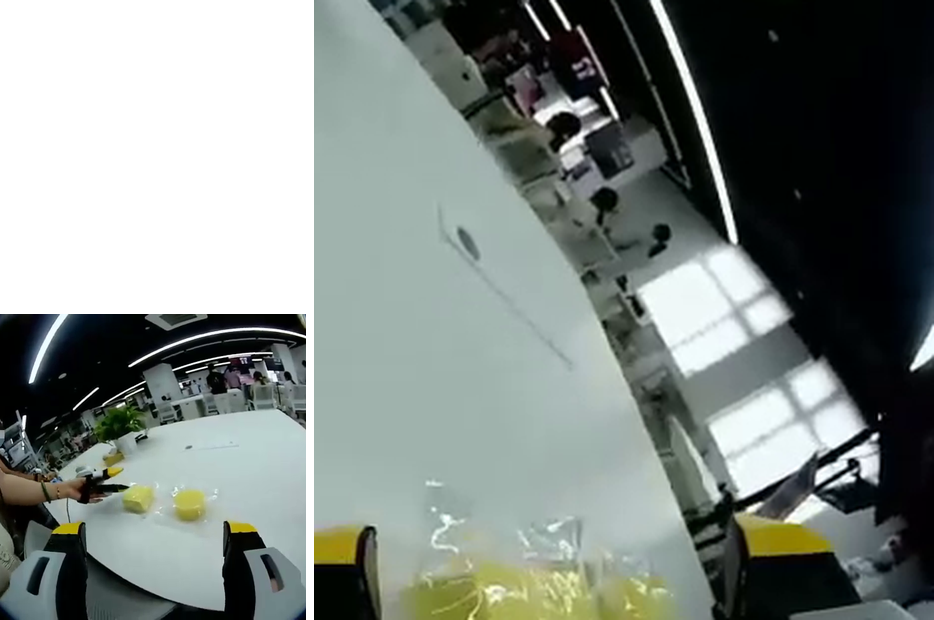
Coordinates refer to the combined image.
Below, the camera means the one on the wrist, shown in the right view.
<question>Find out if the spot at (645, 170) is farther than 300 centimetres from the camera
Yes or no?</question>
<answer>yes</answer>
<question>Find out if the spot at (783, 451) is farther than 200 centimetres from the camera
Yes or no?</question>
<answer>yes</answer>
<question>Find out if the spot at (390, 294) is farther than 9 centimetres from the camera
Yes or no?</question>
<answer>yes</answer>
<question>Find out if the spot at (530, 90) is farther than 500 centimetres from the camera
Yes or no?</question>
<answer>no</answer>
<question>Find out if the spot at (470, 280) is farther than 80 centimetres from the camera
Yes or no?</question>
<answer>no</answer>
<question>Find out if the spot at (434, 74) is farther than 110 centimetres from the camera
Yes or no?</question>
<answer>yes</answer>
